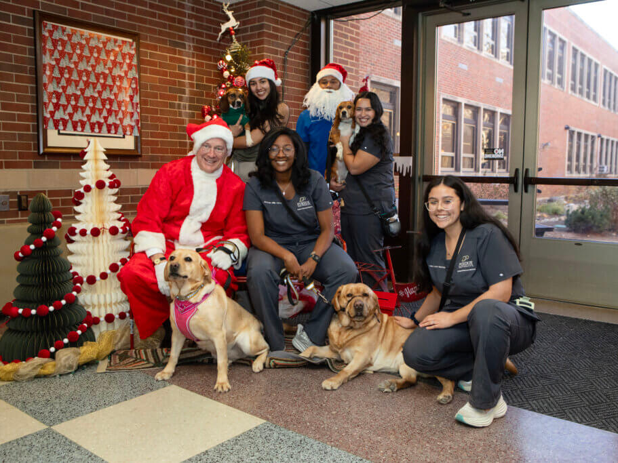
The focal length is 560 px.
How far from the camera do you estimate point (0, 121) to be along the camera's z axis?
3.99 m

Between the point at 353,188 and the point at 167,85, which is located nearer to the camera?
the point at 353,188

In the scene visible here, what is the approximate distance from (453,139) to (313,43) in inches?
72.7

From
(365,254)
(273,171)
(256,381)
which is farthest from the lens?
(365,254)

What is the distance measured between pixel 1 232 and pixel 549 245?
13.8 ft

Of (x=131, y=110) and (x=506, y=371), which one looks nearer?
(x=506, y=371)

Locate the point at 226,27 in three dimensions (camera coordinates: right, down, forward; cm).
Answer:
(-75, -185, 504)

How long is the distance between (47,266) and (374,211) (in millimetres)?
2185

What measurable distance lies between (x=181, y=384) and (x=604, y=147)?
359 cm

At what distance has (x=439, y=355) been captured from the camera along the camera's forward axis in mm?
2606

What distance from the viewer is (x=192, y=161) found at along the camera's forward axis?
11.7 feet

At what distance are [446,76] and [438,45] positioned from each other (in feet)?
0.99

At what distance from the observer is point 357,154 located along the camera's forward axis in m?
3.95

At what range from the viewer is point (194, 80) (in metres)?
5.30

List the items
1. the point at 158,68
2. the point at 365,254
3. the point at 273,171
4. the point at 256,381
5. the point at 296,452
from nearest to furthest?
the point at 296,452 < the point at 256,381 < the point at 273,171 < the point at 365,254 < the point at 158,68

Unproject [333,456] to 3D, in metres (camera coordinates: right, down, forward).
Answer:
(0.09, 0.86, 2.12)

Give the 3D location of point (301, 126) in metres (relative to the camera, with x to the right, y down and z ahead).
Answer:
(-0.06, -0.80, 4.21)

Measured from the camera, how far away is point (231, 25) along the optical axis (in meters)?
5.03

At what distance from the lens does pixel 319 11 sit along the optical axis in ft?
18.8

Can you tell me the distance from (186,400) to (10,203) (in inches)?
91.9

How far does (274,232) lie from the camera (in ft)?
11.6

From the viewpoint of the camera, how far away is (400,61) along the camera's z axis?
5.23 meters
